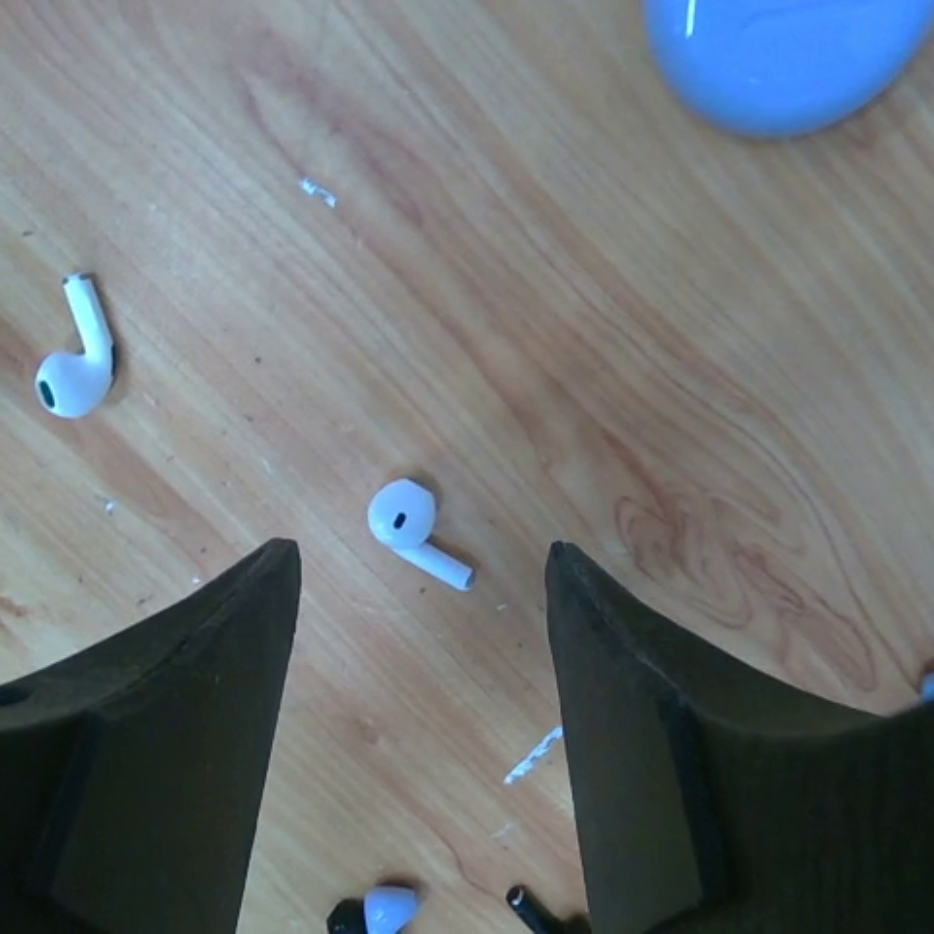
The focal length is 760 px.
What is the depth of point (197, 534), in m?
0.197
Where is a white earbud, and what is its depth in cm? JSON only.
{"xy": [415, 528], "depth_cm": 18.0}
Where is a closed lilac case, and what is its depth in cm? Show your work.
Position in the image: (790, 51)
Endpoints: (660, 69), (901, 69)
Size in pixels = 901 − 660 = 241 px
Physical size ≈ 4.1 cm
Distance = focal length × physical size ÷ size in pixels = 760 × 4.1 ÷ 241 = 12.9 cm
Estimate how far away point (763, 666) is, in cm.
19.2
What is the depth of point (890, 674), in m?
0.189
